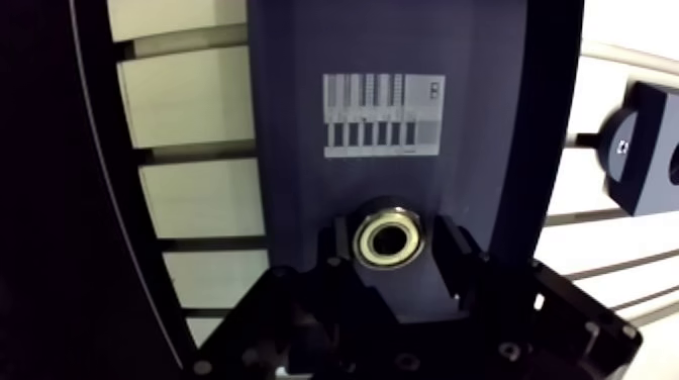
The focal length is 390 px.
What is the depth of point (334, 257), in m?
0.141
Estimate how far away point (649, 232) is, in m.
0.212
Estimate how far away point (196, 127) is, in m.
0.159
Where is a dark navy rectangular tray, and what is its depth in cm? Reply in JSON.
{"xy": [302, 121], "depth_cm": 15.4}
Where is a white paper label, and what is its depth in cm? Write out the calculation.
Location: (384, 114)
Edge pixels: (323, 115), (442, 115)
Apparent size = 442 - 323 = 119 px
True size ~ 5.0 cm
Distance = focal length * true size / apparent size = 390 * 5.0 / 119 = 16.4 cm
